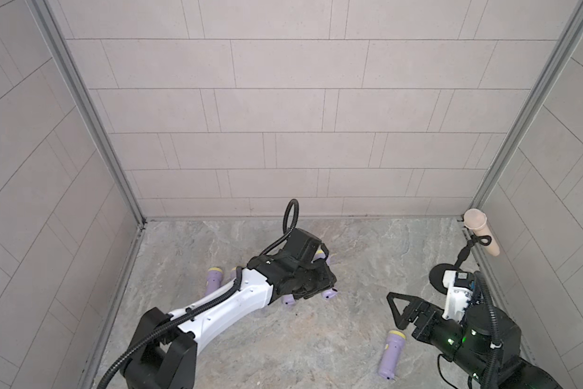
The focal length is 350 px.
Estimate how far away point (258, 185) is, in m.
1.151
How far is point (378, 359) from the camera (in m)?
0.890
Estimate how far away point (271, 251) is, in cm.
68.7
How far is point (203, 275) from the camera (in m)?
1.059
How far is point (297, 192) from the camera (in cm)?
116.8
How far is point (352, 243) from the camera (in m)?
1.148
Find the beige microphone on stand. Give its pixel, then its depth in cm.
(475, 219), 82.3 cm
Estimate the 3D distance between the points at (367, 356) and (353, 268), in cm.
28.0
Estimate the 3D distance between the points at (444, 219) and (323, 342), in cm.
64.2
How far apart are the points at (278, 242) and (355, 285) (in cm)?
43.5
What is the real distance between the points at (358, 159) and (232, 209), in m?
0.459
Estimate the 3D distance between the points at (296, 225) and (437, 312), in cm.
29.5
